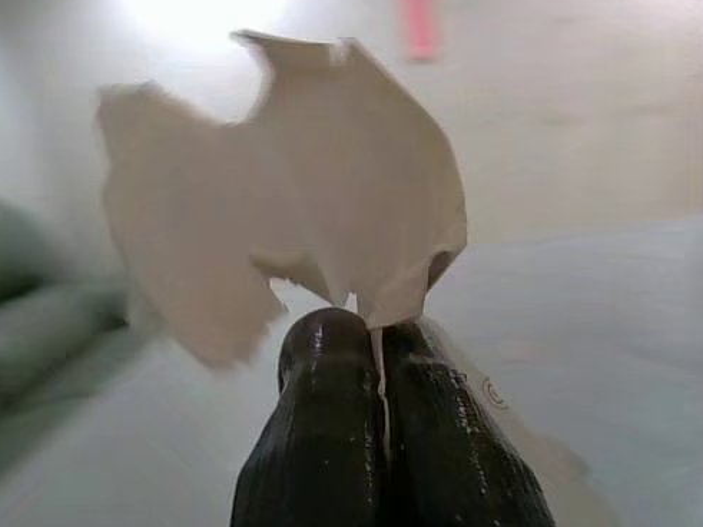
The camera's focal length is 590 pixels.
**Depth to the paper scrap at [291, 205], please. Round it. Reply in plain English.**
The paper scrap at [291, 205] sits 0.12 metres from the camera.

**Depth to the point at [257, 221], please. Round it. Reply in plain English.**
The point at [257, 221] sits 0.13 metres from the camera.

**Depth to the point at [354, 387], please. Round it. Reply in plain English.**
The point at [354, 387] sits 0.07 metres from the camera.

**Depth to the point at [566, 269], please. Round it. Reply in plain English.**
The point at [566, 269] sits 0.83 metres from the camera.

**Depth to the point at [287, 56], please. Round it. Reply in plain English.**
The point at [287, 56] sits 0.12 metres from the camera.

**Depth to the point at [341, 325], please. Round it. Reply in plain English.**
The point at [341, 325] sits 0.09 metres from the camera.

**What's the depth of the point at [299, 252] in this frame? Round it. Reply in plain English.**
The photo places the point at [299, 252] at a depth of 0.12 metres.

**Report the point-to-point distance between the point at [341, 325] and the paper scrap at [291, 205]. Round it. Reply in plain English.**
The point at [341, 325] and the paper scrap at [291, 205] sit about 0.04 metres from each other.

